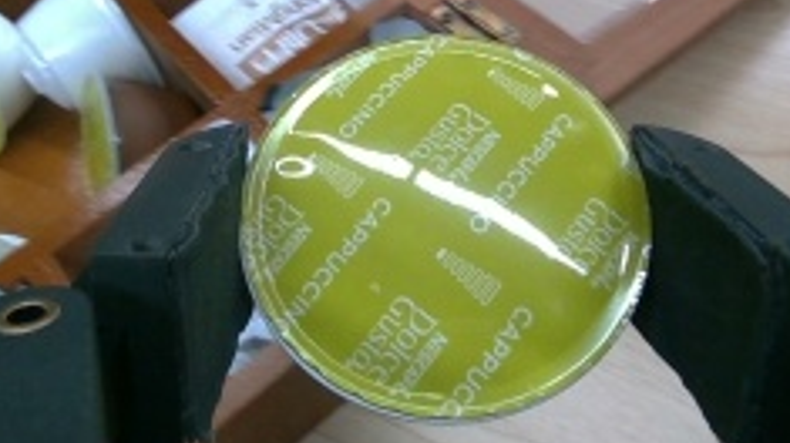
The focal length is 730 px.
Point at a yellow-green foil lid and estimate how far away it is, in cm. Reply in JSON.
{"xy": [445, 226], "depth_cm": 8.1}
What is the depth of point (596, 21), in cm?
27.1
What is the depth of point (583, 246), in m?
0.082
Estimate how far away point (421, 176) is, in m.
0.083
